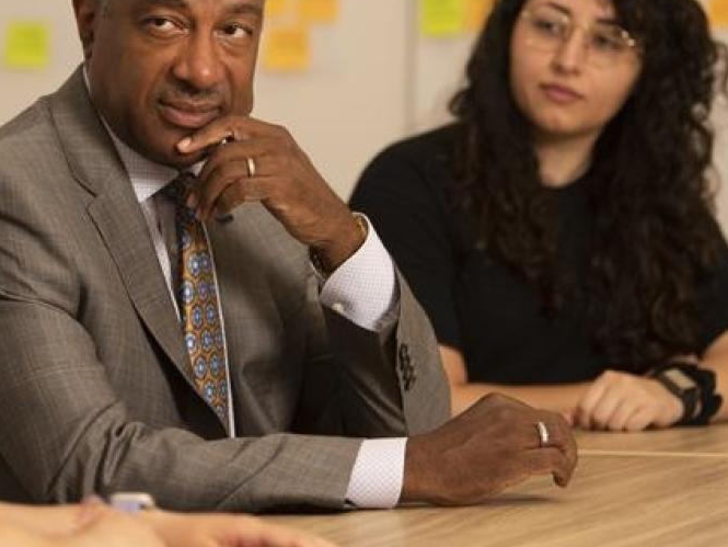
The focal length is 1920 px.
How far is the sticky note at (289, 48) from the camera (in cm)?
477.0
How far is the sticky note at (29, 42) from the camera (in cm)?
490.6
